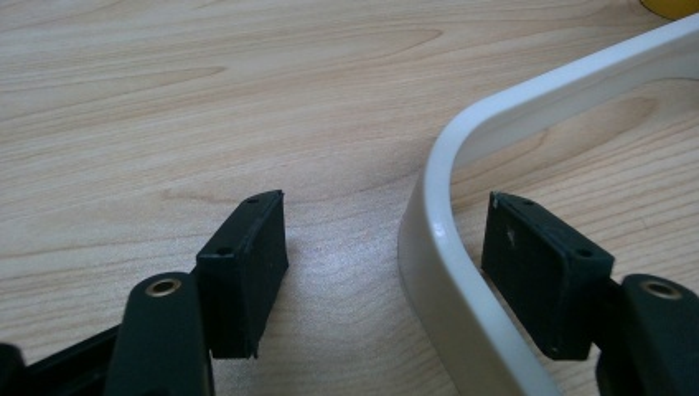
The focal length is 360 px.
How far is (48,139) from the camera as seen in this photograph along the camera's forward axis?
0.127 metres

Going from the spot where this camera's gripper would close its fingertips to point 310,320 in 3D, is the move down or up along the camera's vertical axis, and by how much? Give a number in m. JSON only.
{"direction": "down", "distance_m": 0.026}

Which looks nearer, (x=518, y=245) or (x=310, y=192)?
(x=518, y=245)

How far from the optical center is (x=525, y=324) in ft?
0.253

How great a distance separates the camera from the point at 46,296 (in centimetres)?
9.9

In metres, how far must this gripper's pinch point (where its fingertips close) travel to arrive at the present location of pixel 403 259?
0.016

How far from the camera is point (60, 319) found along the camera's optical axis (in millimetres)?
96

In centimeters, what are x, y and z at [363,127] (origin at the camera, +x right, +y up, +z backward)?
(0.5, 2.7, -13.4)

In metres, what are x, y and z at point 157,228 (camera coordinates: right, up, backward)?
(-0.060, -0.009, -0.111)

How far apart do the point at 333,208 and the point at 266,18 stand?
10.7 cm

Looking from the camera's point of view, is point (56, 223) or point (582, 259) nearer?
point (582, 259)

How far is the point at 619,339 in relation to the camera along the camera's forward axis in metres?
0.059

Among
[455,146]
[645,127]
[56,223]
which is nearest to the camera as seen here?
[455,146]

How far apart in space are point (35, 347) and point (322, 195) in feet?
0.285

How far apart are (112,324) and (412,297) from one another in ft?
0.269

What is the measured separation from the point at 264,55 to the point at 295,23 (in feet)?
0.084

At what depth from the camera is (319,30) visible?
6.42 inches

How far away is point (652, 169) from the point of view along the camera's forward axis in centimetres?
12.7

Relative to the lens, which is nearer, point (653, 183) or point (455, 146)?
point (455, 146)

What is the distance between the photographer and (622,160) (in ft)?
0.423

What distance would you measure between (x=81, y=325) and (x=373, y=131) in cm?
10.7

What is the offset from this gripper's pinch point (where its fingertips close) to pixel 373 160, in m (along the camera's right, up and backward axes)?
(-0.001, 0.021, -0.013)

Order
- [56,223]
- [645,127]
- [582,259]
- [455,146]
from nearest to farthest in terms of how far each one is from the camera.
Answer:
[582,259]
[455,146]
[56,223]
[645,127]

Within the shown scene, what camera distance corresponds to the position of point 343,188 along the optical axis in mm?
120

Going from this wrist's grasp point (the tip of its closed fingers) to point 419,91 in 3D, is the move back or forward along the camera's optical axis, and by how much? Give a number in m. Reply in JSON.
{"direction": "forward", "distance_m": 0.031}

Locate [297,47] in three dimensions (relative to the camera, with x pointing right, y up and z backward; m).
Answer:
(-0.023, 0.067, -0.157)

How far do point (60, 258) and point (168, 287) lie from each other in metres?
0.069
